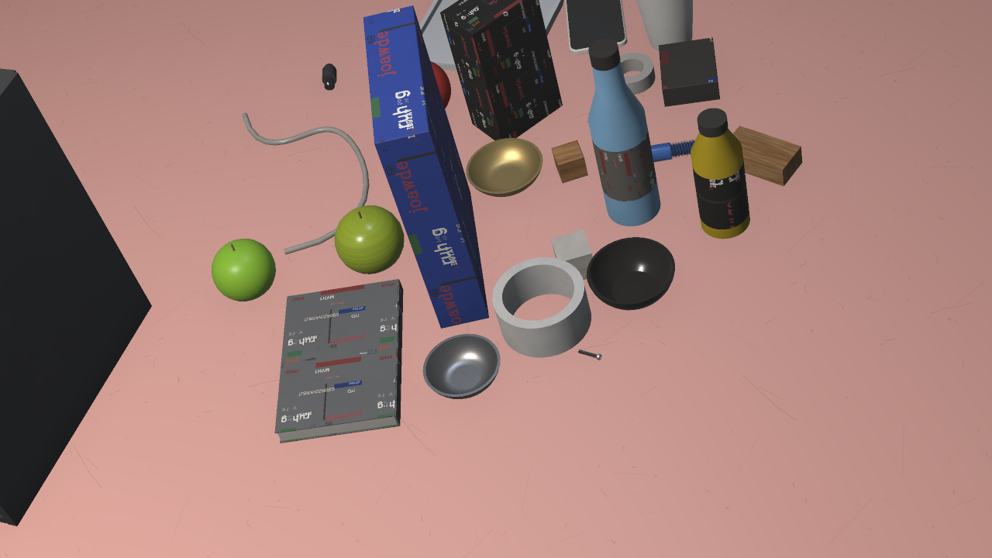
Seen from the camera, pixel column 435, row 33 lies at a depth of 1.9 meters.
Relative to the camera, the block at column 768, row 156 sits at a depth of 1.7 meters.
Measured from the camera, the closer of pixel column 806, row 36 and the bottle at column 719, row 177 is the bottle at column 719, row 177.
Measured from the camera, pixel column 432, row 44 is 1.9 meters away.
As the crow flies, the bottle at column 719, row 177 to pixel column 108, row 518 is 0.7 meters.
